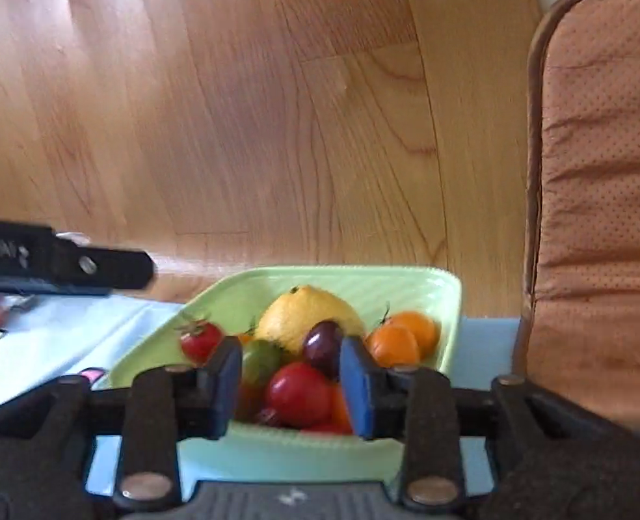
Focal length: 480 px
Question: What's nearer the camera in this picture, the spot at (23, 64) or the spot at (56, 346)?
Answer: the spot at (56, 346)

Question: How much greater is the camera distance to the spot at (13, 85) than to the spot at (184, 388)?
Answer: Something like 14.6in.

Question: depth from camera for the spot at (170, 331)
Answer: It's roughly 11.4in from the lens.

